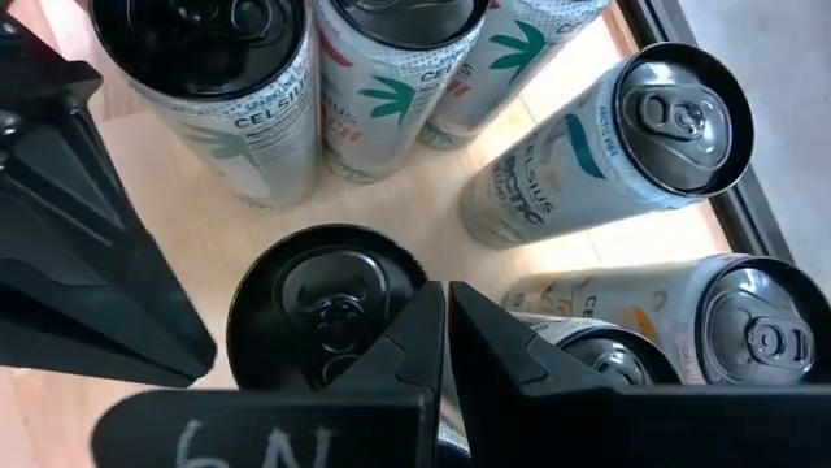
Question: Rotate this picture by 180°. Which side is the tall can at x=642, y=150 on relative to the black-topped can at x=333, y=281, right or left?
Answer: left

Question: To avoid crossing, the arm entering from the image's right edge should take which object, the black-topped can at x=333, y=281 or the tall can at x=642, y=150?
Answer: the tall can

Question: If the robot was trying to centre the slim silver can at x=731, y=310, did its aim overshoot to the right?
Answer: no

